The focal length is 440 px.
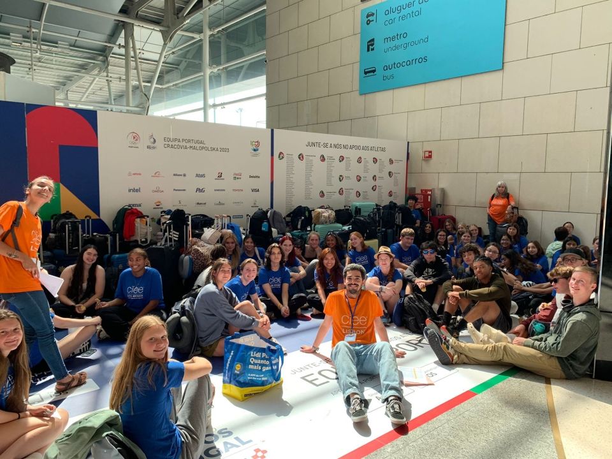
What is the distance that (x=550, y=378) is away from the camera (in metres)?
4.01

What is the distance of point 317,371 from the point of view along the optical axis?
4.14 metres

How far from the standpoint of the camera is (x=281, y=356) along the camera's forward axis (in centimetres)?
368

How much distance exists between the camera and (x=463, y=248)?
19.1 feet

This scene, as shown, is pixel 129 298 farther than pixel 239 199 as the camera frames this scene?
No

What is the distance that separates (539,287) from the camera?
19.7ft

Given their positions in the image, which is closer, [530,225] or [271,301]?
[271,301]

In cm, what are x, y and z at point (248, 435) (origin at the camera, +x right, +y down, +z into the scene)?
(-40, 143, 306)

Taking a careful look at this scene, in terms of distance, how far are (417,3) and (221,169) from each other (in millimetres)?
7049

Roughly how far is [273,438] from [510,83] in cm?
964

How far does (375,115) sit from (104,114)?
25.5 feet

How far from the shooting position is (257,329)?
4.28m

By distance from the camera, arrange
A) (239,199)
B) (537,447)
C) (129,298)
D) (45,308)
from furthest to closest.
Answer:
(239,199)
(129,298)
(45,308)
(537,447)

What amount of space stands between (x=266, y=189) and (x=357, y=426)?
6862 millimetres

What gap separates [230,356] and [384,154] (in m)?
9.09

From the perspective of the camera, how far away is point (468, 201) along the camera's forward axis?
11.0m

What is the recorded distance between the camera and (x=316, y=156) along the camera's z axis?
1036cm

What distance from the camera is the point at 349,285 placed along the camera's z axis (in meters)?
4.00

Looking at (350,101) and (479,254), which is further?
(350,101)

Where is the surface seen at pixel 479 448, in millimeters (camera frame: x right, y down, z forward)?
(1129, 1428, 2881)

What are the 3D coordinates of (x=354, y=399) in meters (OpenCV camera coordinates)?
(0.36, 1.26, 3.27)

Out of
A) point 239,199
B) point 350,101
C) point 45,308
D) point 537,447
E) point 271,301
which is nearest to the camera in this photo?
point 537,447

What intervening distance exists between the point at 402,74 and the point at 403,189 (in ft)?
10.2
